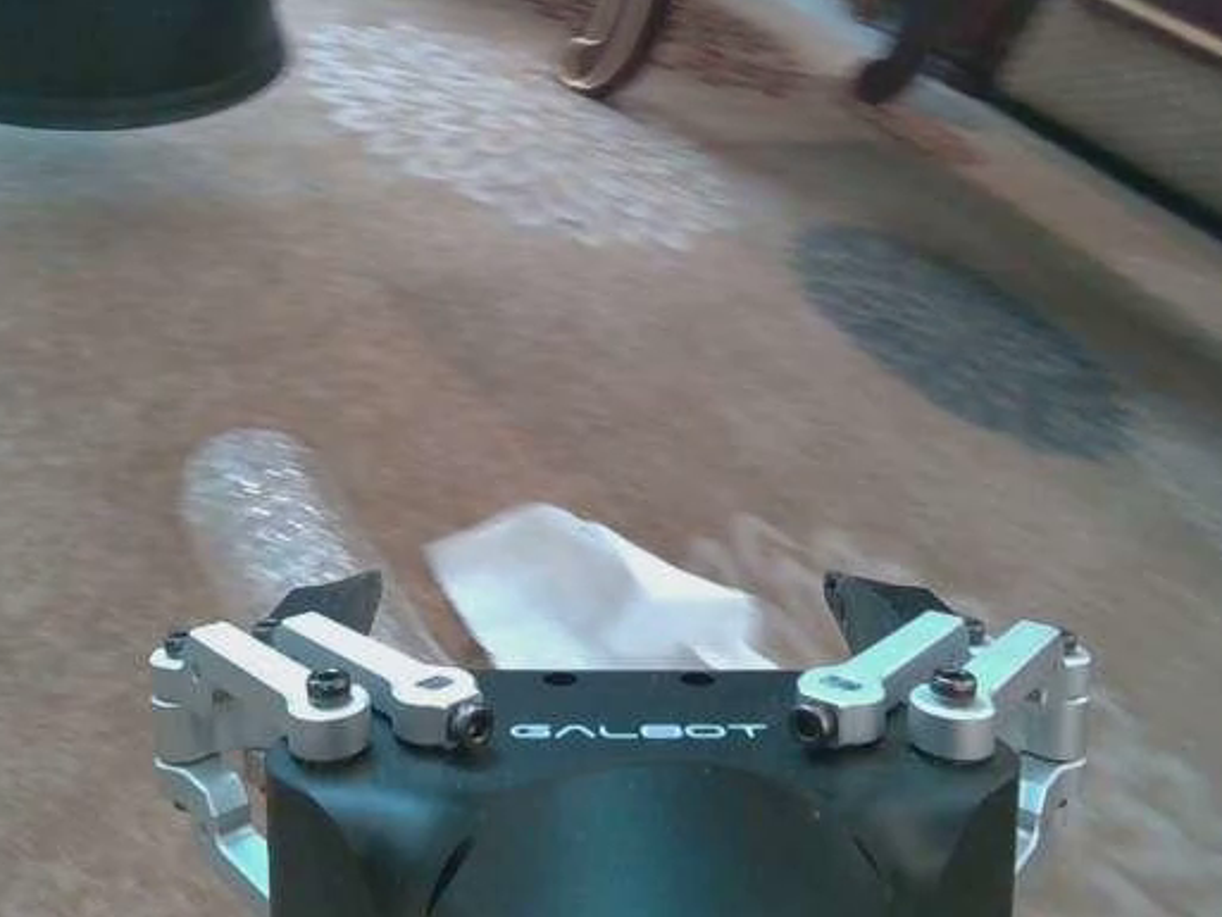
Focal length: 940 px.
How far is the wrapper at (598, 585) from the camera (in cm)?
44.8
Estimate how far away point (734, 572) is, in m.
0.529
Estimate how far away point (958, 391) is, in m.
0.819
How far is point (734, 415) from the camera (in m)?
0.658
